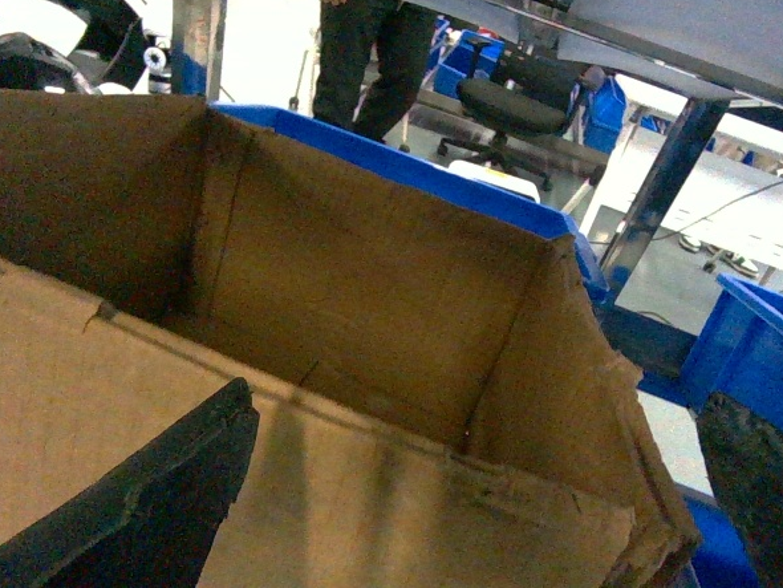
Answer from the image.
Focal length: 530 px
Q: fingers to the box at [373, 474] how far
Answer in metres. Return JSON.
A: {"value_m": 0.047}
